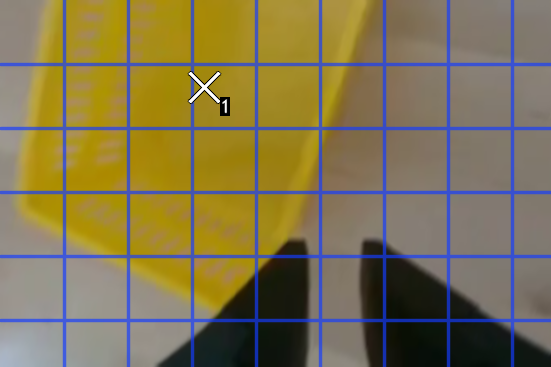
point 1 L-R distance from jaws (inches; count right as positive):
-2
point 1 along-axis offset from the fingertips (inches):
6
